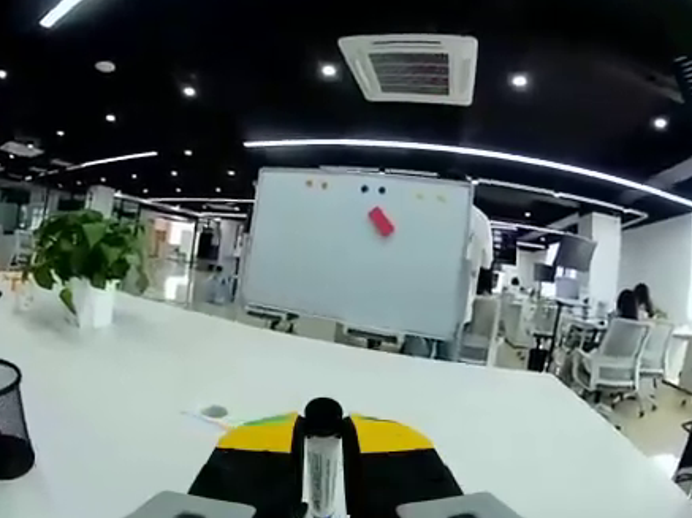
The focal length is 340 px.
Please work out how wide the whiteboard is. A rough figure will do.

61 centimeters.

Estimate how far from the lens the whiteboard is. A rough figure will do.

133 centimeters.

